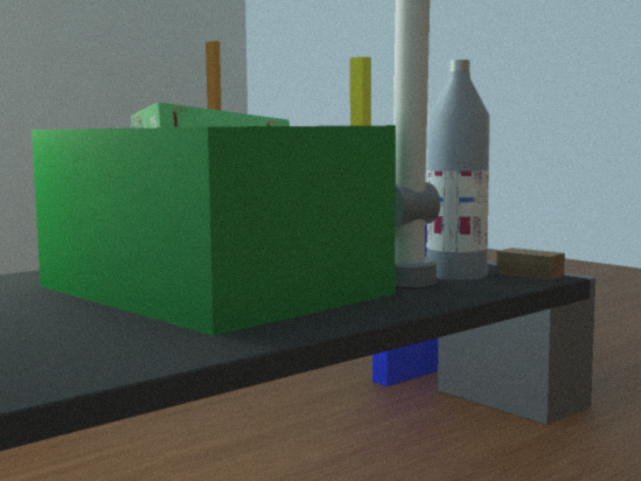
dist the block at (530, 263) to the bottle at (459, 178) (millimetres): 163
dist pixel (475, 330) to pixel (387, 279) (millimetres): 1921
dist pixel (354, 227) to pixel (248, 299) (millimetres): 184
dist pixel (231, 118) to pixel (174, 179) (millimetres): 229
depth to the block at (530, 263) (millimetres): 1166
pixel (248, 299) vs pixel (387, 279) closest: pixel (248, 299)
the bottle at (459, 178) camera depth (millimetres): 1140
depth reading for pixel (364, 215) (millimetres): 1010
